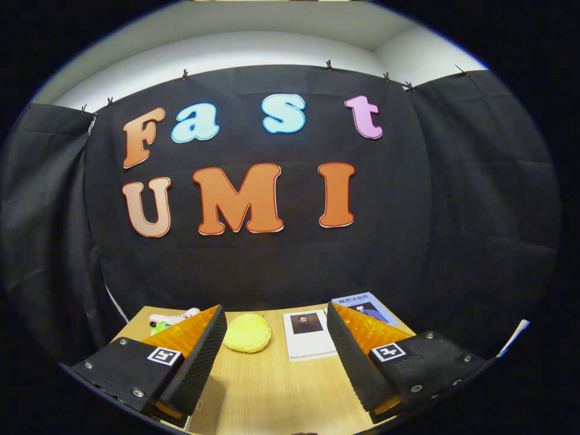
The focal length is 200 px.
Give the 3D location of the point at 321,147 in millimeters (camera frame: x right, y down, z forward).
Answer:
(137, -347, 798)

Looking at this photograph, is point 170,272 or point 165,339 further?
point 170,272

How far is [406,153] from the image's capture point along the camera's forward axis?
82.7cm

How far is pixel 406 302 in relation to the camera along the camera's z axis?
923mm

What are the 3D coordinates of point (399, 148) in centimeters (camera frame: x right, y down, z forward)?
(54.8, -39.6, 82.2)

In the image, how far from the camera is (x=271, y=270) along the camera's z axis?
0.837 meters

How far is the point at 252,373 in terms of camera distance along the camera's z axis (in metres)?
0.383

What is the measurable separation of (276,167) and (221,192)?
255 mm

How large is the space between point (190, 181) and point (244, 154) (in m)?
0.261

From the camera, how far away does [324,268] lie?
863 millimetres

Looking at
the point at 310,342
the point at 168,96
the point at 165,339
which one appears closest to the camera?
the point at 165,339

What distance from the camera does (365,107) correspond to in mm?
788

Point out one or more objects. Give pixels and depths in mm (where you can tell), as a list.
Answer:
- yellow round plush (247,333): 483 mm
- wooden table (270,393)

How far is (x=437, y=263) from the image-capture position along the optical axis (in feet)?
2.590

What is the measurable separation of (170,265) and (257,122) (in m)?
0.836

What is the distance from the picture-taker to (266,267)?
32.78 inches

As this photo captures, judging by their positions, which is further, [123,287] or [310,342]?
[123,287]

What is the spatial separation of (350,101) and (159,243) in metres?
1.189
